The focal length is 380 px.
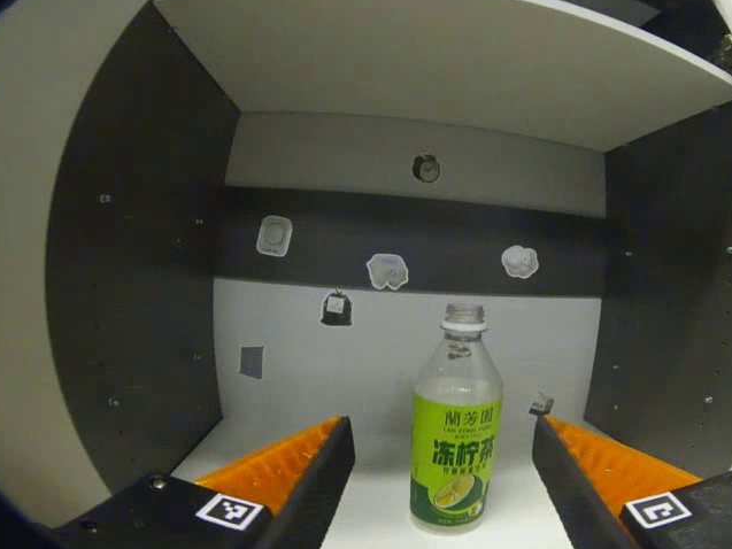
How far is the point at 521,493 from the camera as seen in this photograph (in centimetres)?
27.6

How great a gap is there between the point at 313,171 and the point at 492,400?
0.341 m

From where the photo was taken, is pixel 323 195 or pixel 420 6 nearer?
pixel 420 6

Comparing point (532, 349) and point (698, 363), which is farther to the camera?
point (532, 349)

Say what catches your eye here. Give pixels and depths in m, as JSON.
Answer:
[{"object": "capless bottle", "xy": [456, 416], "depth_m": 0.215}]

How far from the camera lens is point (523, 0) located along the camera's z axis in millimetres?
162

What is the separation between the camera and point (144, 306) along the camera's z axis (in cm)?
26.7

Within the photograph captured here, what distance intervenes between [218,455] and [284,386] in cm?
13.3

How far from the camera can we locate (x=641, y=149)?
13.16 inches

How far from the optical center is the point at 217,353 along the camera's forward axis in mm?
430

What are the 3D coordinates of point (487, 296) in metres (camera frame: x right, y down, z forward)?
(0.146, 0.032, 0.426)

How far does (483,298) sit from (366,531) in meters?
0.322

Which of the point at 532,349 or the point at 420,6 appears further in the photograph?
the point at 532,349

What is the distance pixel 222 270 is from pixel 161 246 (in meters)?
0.135

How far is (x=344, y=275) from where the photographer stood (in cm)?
42.5

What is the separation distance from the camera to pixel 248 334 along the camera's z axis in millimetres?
429

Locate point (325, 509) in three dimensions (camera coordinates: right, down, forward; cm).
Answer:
(-1.9, 9.2, 10.4)

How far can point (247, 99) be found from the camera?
37.7cm
